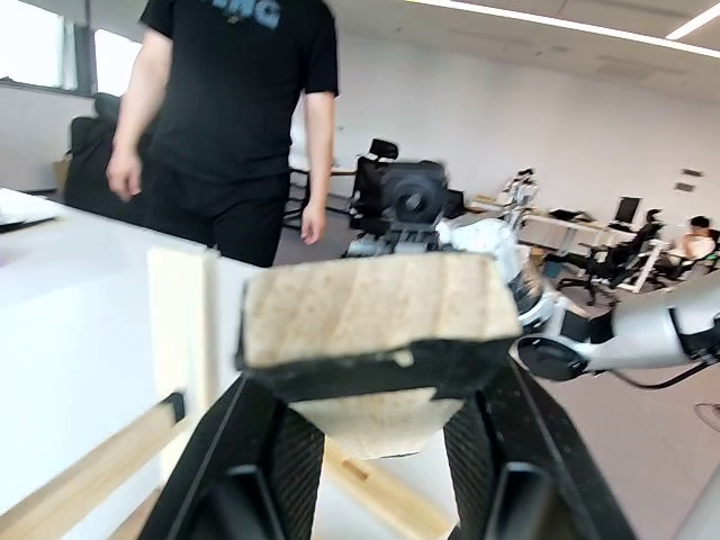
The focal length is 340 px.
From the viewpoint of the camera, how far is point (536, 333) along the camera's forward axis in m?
0.367

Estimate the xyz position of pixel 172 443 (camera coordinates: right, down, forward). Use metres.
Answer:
(-0.133, 0.100, 0.228)

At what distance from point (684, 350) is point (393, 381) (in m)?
0.379

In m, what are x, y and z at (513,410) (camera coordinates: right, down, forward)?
(0.025, 0.021, 0.061)

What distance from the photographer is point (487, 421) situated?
61mm

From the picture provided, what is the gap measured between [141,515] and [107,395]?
179 mm

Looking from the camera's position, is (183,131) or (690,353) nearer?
(690,353)

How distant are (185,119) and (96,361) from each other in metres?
0.696

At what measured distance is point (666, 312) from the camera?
1.048 ft

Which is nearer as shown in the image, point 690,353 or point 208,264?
point 208,264

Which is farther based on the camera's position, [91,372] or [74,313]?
[74,313]

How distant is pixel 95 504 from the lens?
17.4 cm

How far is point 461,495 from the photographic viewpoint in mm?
77

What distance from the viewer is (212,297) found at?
0.228 meters

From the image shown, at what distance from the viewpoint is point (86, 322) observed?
489 mm

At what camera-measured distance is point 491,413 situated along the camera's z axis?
61 millimetres

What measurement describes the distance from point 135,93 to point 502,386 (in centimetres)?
113.8

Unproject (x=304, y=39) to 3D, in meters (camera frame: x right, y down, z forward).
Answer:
(-0.170, -0.630, 0.853)

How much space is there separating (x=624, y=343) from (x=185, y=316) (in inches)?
15.52

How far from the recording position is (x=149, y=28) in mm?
830

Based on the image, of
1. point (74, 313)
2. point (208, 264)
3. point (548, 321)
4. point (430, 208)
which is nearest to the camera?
point (208, 264)

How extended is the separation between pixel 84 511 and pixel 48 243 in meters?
0.774

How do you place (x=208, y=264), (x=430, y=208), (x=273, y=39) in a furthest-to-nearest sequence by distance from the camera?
(x=273, y=39) → (x=430, y=208) → (x=208, y=264)
